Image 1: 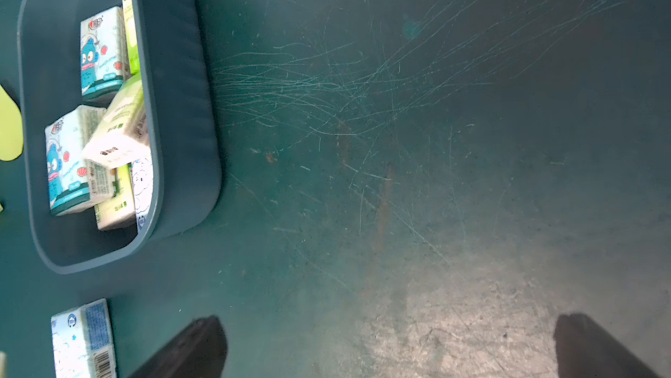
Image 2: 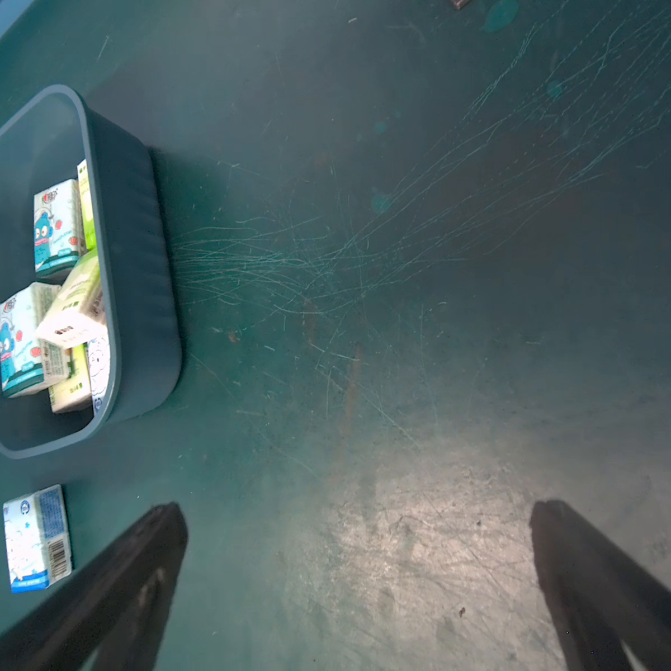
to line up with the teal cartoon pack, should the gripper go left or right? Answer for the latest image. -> Left
